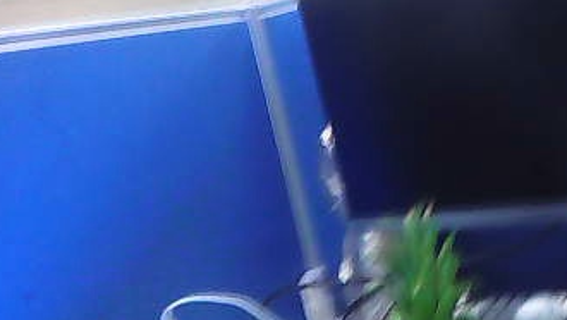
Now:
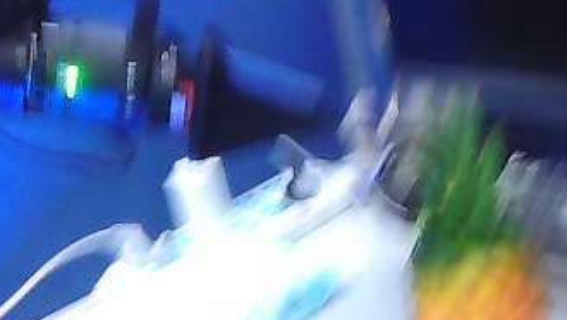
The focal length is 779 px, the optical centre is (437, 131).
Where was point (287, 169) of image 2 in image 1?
out of view
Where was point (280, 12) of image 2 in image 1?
[235, 197]
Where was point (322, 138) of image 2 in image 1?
[278, 313]
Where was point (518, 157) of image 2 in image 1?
[464, 297]
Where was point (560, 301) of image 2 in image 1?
out of view
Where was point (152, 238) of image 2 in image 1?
out of view
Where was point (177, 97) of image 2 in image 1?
moved
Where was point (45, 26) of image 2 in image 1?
moved
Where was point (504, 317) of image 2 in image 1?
out of view
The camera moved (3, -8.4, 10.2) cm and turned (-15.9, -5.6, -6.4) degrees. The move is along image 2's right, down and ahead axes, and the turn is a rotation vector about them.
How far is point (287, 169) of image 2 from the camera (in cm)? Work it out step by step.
Match in image 1: out of view, so can't triangulate
Depth by eye ≈ 95.3 cm
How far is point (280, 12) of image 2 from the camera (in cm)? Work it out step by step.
Match in image 1: (235, 197)
Lens distortion: small
Corrected for the turn = (235, 197) rotated by (15.9, 5.6, 6.4) degrees = (318, -39)
Disparity in y = -39 - 12 = -51 px
Pixels from centre = -39 - 131 = -170 px
Depth = (focal length × move down - pixels from centre × move ahead) / disparity = (779 × (-8.4) - (-170) × 10.2) / (-51) = (-6543.6 - (-1734)) / (-51) = -4809.6 / (-51) = 94.3 cm
